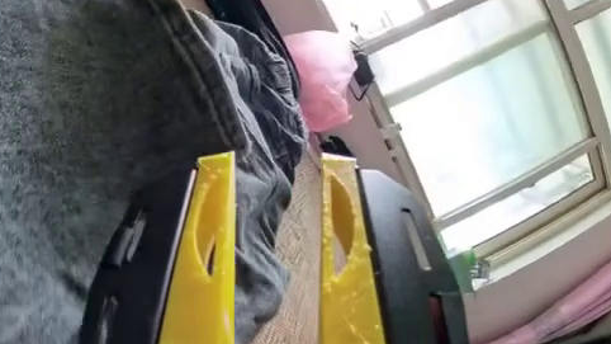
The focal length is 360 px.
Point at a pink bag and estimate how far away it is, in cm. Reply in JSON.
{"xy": [323, 60], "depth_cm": 96.5}
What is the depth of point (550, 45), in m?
1.42
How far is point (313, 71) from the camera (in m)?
0.94
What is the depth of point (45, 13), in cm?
17.2
